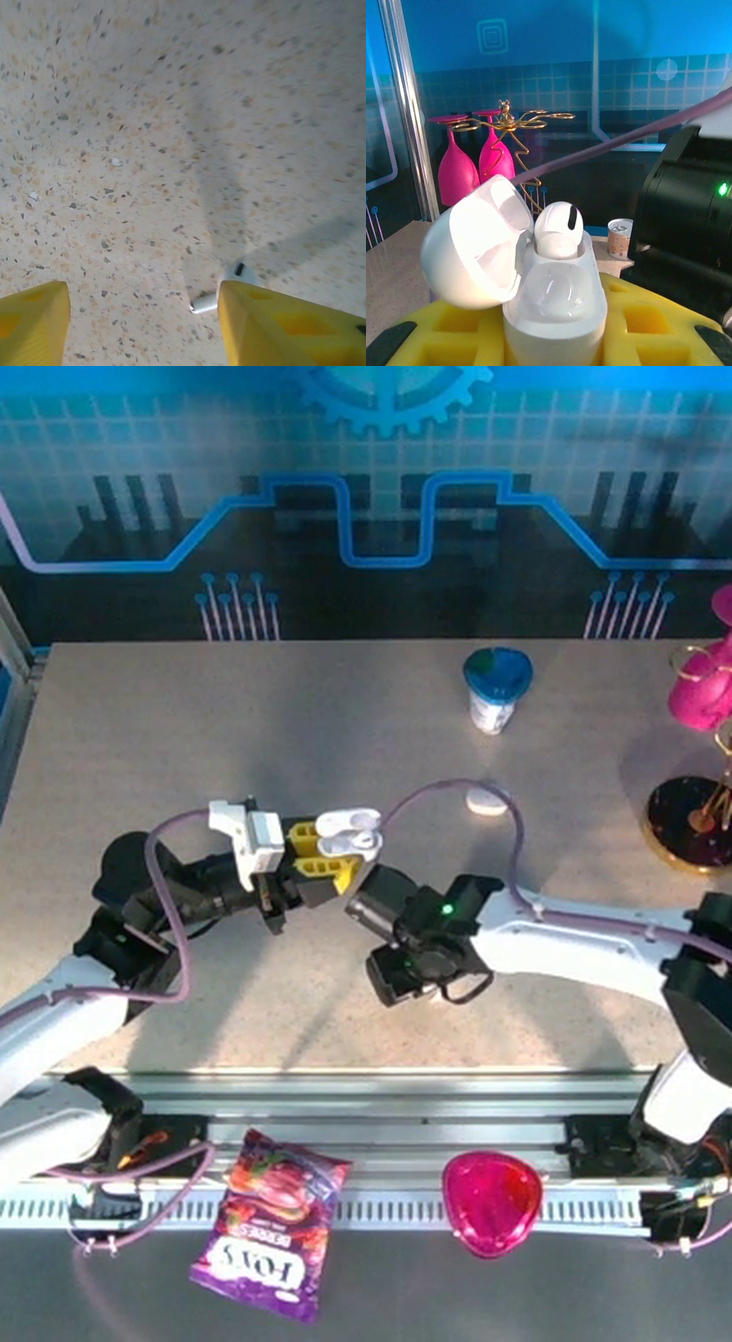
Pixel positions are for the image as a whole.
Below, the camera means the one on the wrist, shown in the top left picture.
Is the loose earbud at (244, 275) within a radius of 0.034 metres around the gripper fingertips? No
